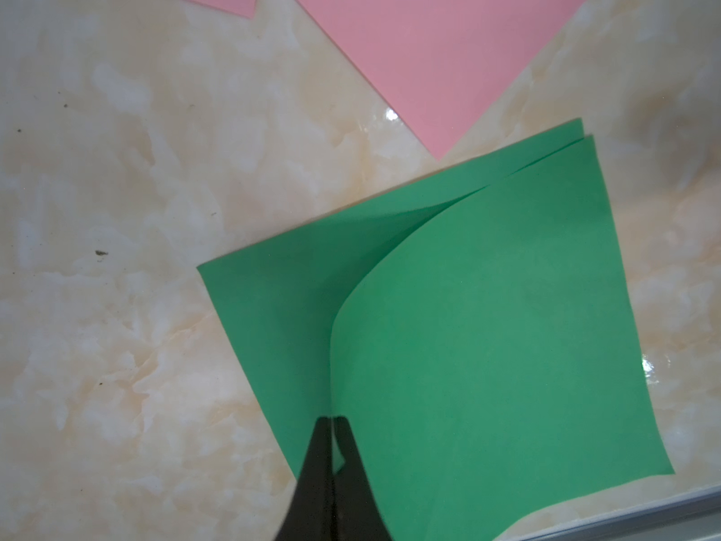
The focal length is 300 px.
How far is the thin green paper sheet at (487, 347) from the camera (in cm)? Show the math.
Real size ≈ 19.8 cm
Edge pixels: (272, 430), (626, 295)
Apparent size = √((626 − 272)² + (430 − 295)²) = 379 px
Depth = focal length × real size ÷ apparent size = 300 × 19.8 ÷ 379 = 15.7 cm
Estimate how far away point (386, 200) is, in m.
0.14
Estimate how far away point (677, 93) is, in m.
0.13
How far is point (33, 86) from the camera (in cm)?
13.1
